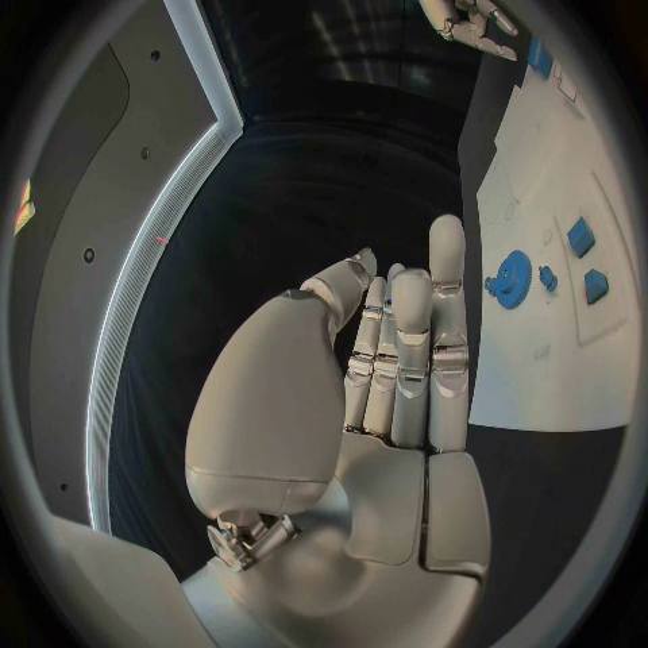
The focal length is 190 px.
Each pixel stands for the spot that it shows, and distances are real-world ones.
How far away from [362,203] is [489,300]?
2.242 ft

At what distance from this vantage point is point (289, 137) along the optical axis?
3.448ft

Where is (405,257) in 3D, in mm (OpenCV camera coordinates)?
(309, -206, 647)

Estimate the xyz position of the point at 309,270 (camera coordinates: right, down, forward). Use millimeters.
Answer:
(-61, -167, 705)

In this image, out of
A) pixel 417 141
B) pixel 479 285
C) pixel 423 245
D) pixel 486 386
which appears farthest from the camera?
pixel 417 141

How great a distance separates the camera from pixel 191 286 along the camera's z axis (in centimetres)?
81.9

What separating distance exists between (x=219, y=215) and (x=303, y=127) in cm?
81.2

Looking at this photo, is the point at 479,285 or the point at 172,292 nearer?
the point at 479,285

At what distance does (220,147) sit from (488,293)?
6.659 feet

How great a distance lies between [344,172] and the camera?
32.67 inches

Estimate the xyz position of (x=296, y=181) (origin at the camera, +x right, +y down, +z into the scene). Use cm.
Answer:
(-15.8, -61.9, 87.5)

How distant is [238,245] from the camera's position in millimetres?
824

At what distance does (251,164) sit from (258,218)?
20.79 inches

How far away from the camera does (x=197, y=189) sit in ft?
3.759

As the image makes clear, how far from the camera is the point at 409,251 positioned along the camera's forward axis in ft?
2.131

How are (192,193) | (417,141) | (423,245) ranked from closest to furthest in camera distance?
(423,245)
(417,141)
(192,193)

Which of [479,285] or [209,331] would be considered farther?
[209,331]

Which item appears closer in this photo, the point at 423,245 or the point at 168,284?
the point at 423,245

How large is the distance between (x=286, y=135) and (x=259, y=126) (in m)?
0.492

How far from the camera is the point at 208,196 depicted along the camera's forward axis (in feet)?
3.447

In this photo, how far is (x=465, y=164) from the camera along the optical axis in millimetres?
349

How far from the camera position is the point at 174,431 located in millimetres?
625

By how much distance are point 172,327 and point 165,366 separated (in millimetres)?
171
